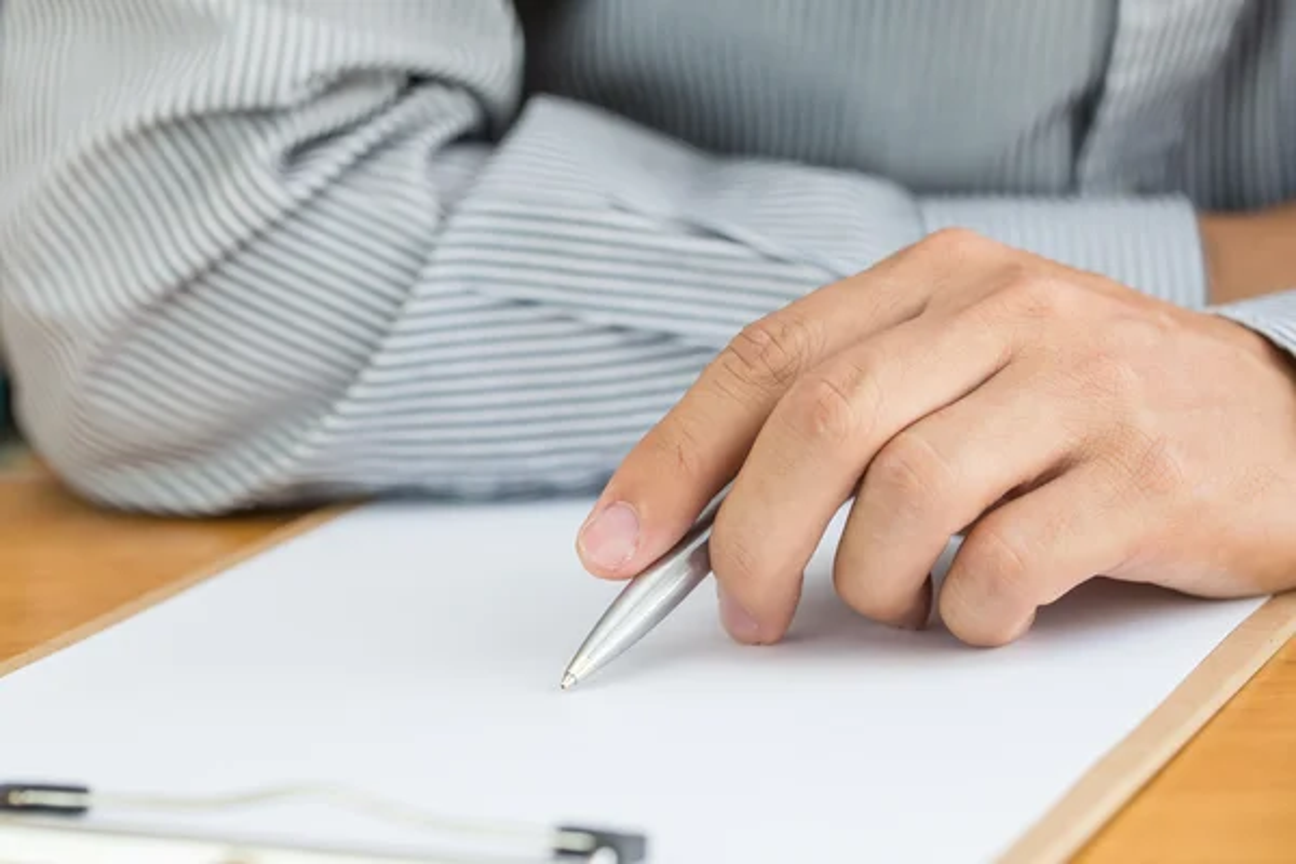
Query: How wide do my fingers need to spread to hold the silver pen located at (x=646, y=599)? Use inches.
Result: 0.4 inches
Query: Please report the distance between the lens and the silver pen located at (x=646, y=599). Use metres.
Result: 0.484 metres
